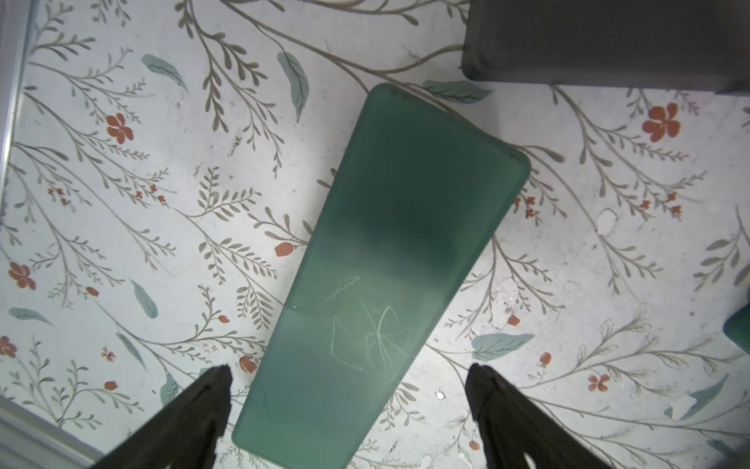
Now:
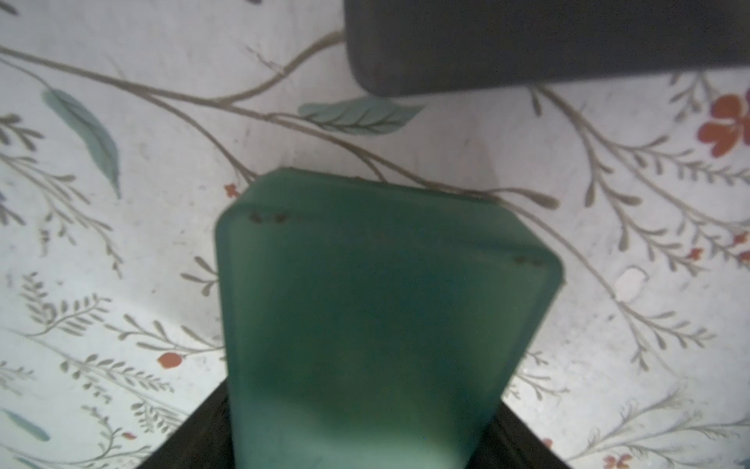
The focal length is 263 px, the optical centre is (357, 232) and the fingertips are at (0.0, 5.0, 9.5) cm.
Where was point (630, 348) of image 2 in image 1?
[607, 273]
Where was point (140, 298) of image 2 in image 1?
[282, 195]
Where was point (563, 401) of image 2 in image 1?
[561, 317]
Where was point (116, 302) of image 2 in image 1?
[264, 196]
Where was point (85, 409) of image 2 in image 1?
[200, 288]
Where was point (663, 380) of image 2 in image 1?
[629, 304]
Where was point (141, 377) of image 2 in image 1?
[257, 262]
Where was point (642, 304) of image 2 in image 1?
[614, 238]
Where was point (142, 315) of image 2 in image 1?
[278, 209]
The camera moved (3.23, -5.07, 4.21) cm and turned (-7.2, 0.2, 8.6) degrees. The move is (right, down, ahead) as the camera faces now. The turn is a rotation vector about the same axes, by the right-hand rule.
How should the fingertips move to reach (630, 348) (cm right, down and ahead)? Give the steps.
Match in image 1: (607, 273)
Lens distortion: small
Without the rotation = (607, 273) rotated by (7.2, -0.2, -8.6) degrees = (605, 202)
Disparity in y = 202 - 348 = -146 px
Pixels from centre = 202 - 232 = -30 px
Depth = (focal length * move down - pixels from centre * move ahead) / disparity = (263 * (-5.07) - (-30) * 4.21) / (-146) = (-1333.41 - (-126.3)) / (-146) = -1207.11 / (-146) = 8.3 cm
Right of the camera: about 8.7 cm
Down from the camera: about 3.4 cm
Offset = (right, down, depth) - fingertips = (8.7, 3.4, 8.3) - (0.0, 5.0, 9.5) = (8.7, -1.6, -1.2) cm
Between the fingers? no
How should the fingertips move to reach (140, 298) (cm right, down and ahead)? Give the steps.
Match in image 1: (282, 195)
Lens distortion: small
Without the rotation = (282, 195) rotated by (7.2, -0.2, -8.6) degrees = (272, 173)
Disparity in x = 272 - 140 = 132 px
Pixels from centre = 272 - 357 = -85 px
Depth = (focal length * move right - pixels from centre * move ahead) / disparity = (263 * 3.23 - (-85) * 4.21) / 132 = (849.49 - (-357.85)) / 132 = 1207.34 / 132 = 9.1 cm
Right of the camera = (x - centre x) * depth / focal length = (140 - 357) * 9.1 / 263 = -7.5 cm
Down from the camera = (y - centre y) * depth / focal length = (298 - 232) * 9.1 / 263 = 2.3 cm
Offset = (right, down, depth) - fingertips = (-7.5, 2.3, 9.1) - (0.0, 5.0, 9.5) = (-7.5, -2.7, -0.4) cm
Between the fingers? no
